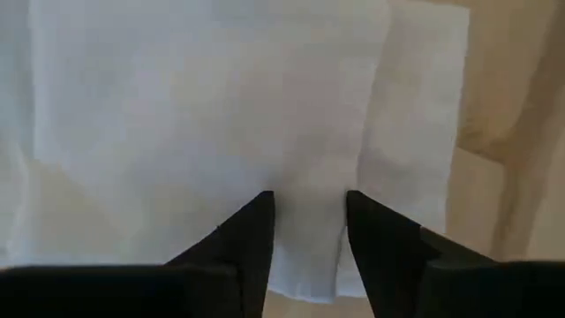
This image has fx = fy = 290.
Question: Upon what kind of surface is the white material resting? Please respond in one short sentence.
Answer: The white material is resting on a light brown surface.

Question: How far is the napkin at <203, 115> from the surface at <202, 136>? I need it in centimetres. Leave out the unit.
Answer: 0.8

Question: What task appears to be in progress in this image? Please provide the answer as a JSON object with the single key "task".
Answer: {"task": "handling white cloth or paper sheets with a gripper"}

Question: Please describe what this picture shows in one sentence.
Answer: The picture is a blurry view of two dark gripper fingers in front of white, cloth-like or paper-like sheets lying on a light brown surface.

